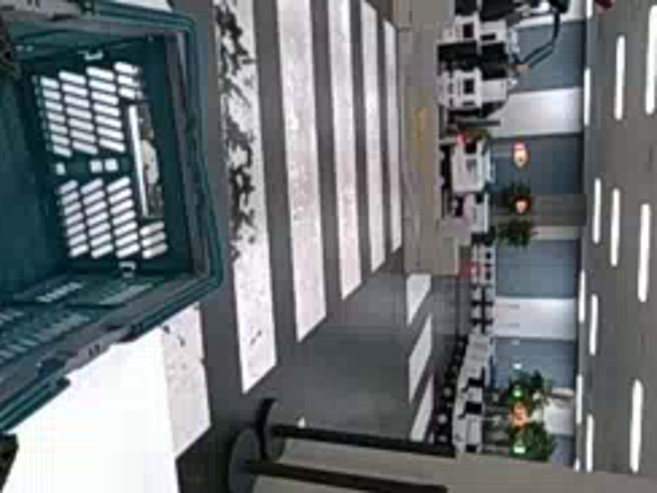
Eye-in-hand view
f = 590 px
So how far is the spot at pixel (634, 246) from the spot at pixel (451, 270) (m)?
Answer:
They're about 3.55 m apart.
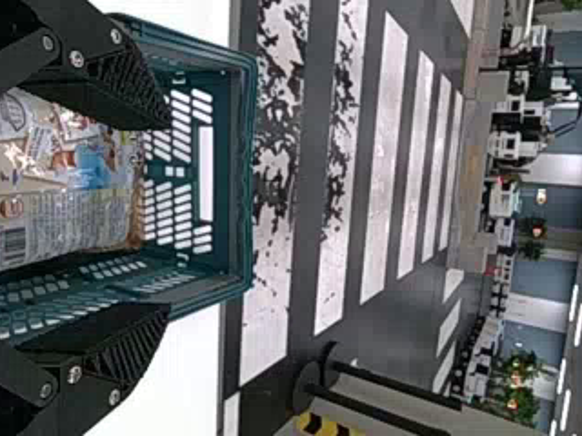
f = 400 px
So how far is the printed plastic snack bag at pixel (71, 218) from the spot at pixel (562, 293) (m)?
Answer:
They're about 15.00 m apart.
